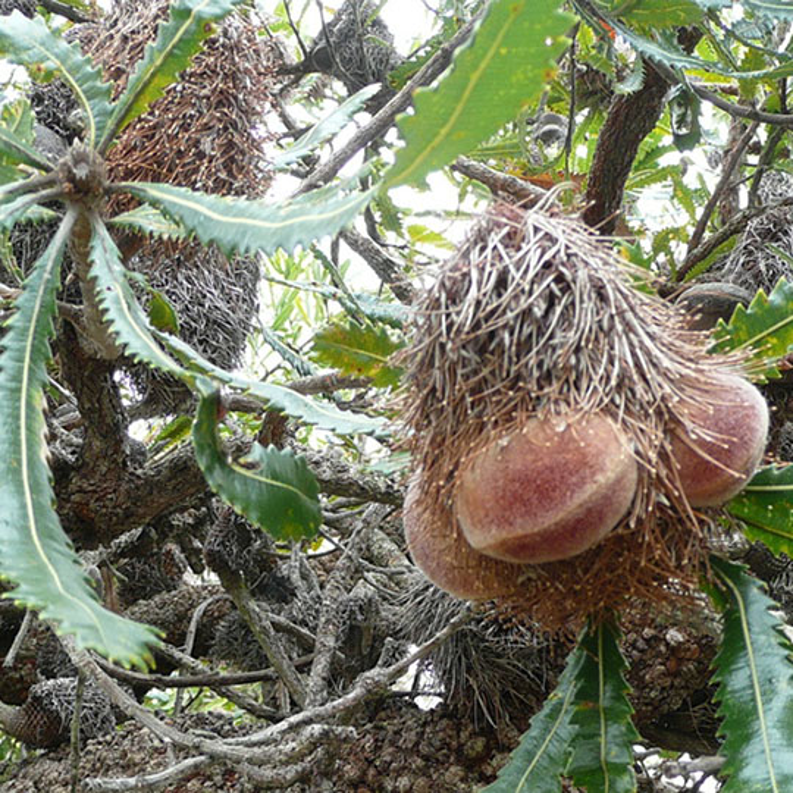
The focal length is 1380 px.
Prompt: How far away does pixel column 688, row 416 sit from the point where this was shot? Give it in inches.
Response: 12.9 inches.

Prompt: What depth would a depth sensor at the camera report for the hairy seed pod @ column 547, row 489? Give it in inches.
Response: 11.9 inches.

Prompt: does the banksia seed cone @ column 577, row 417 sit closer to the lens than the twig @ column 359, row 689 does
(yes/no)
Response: Yes.

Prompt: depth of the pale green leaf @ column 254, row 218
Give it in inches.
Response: 13.1 inches.

